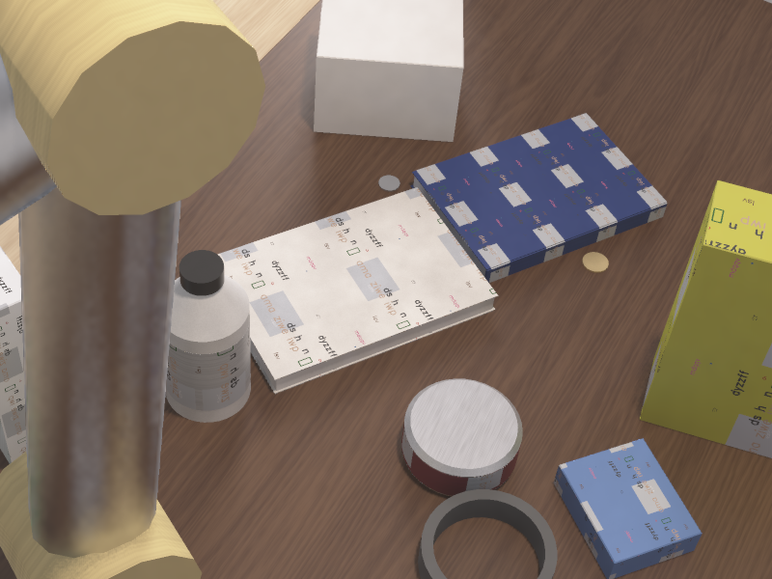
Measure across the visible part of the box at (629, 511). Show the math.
Physical span ≈ 8.6 cm
Edges: (597, 453), (657, 562)
Span in pixels = √((657 - 597)² + (562 - 453)²) = 124 px
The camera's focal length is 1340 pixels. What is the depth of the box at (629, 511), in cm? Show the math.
Distance = focal length × physical span / span in pixels = 1340 × 8.6 / 124 = 92.9 cm
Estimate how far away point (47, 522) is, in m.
0.72
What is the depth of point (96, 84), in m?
0.48
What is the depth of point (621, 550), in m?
0.91
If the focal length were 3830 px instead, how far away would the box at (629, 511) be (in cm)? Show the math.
Distance = focal length × physical span / span in pixels = 3830 × 8.6 / 124 = 265.6 cm
